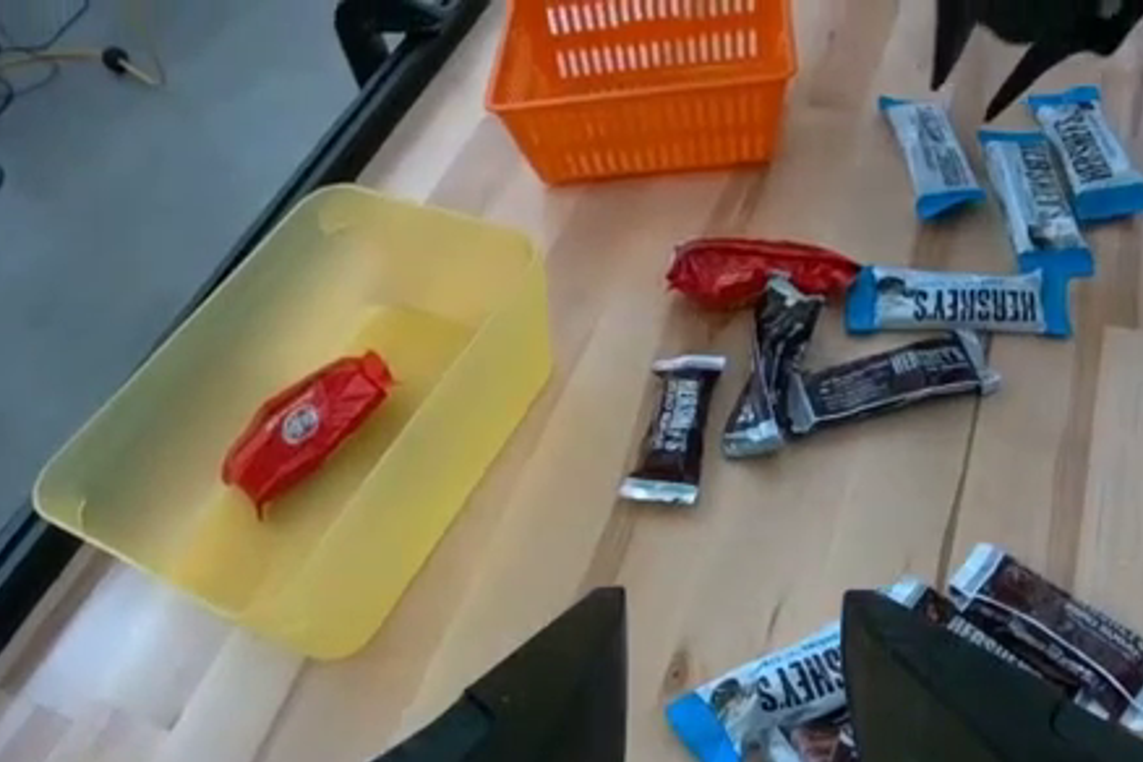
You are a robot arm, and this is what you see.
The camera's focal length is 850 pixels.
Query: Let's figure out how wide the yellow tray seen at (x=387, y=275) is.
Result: 13.8 centimetres
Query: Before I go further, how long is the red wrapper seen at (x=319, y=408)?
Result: 8.2 centimetres
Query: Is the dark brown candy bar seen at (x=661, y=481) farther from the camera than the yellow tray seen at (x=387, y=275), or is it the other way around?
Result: The yellow tray
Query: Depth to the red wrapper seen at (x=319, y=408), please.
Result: 36.8 centimetres
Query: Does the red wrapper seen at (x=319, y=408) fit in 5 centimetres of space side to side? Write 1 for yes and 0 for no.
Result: 1
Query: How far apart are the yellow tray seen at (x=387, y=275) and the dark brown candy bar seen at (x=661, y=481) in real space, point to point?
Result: 17.9 centimetres
